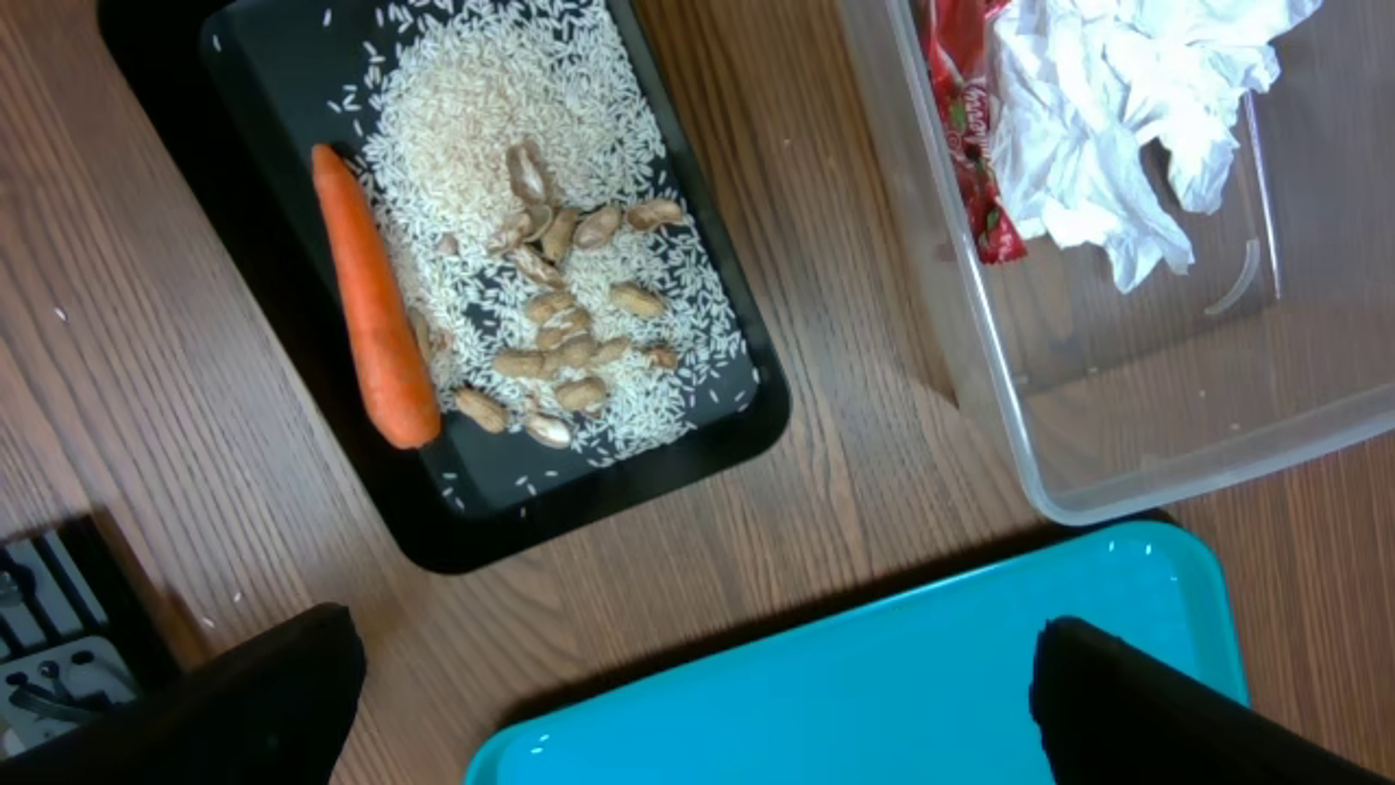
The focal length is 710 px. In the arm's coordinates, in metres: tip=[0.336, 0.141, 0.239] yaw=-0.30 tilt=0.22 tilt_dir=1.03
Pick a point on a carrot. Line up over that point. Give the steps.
Carrot: at (395, 380)
Spot straight below the gripper: (672, 343)
Error right in the image ~ -0.121 m
Error up in the image ~ -0.012 m
Image right, in the arm's axes = (cos(yaw), sin(yaw)) = (cos(-0.30), sin(-0.30)) = (0.955, -0.296)
Image up, in the arm's axes = (-sin(yaw), cos(yaw)) = (0.296, 0.955)
Move = error right * image right + error up * image up = -0.121 * (0.955, -0.296) + (-0.012) * (0.296, 0.955) = (-0.119, 0.024) m
Goal = tip + move = (0.336, 0.141) + (-0.119, 0.024) = (0.217, 0.165) m
Distance to move = sqrt((-0.119)**2 + 0.024**2) = 0.121 m
Lined up before moving (within 0.02 m)? 0.121 >= 0.02, so no
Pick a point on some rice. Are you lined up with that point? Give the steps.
Rice: at (511, 75)
Spot straight below the gripper: (672, 343)
Error right in the image ~ -0.068 m
Error up in the image ~ 0.115 m
Image right, in the arm's axes = (cos(yaw), sin(yaw)) = (cos(-0.30), sin(-0.30)) = (0.955, -0.296)
Image up, in the arm's axes = (-sin(yaw), cos(yaw)) = (0.296, 0.955)
Move = error right * image right + error up * image up = -0.068 * (0.955, -0.296) + 0.115 * (0.296, 0.955) = (-0.031, 0.130) m
Goal = tip + move = (0.336, 0.141) + (-0.031, 0.130) = (0.305, 0.271) m
Distance to move = sqrt((-0.031)**2 + 0.130**2) = 0.134 m
Lined up (within 0.02 m)? 0.134 >= 0.02, so no
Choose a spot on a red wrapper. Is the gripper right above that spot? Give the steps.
Red wrapper: at (962, 99)
Spot straight below the gripper: (672, 343)
Error right in the image ~ 0.111 m
Error up in the image ~ 0.102 m
Image right, in the arm's axes = (cos(yaw), sin(yaw)) = (cos(-0.30), sin(-0.30)) = (0.955, -0.296)
Image up, in the arm's axes = (-sin(yaw), cos(yaw)) = (0.296, 0.955)
Move = error right * image right + error up * image up = 0.111 * (0.955, -0.296) + 0.102 * (0.296, 0.955) = (0.136, 0.065) m
Goal = tip + move = (0.336, 0.141) + (0.136, 0.065) = (0.472, 0.206) m
Distance to move = sqrt(0.136**2 + 0.065**2) = 0.151 m
Lined up (within 0.02 m)? 0.151 >= 0.02, so no
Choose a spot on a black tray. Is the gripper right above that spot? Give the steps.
Black tray: at (249, 177)
Spot straight below the gripper: (672, 343)
Error right in the image ~ -0.182 m
Error up in the image ~ 0.074 m
Image right, in the arm's axes = (cos(yaw), sin(yaw)) = (cos(-0.30), sin(-0.30)) = (0.955, -0.296)
Image up, in the arm's axes = (-sin(yaw), cos(yaw)) = (0.296, 0.955)
Move = error right * image right + error up * image up = -0.182 * (0.955, -0.296) + 0.074 * (0.296, 0.955) = (-0.152, 0.125) m
Goal = tip + move = (0.336, 0.141) + (-0.152, 0.125) = (0.184, 0.266) m
Distance to move = sqrt((-0.152)**2 + 0.125**2) = 0.197 m
Lined up (within 0.02 m)? 0.197 >= 0.02, so no
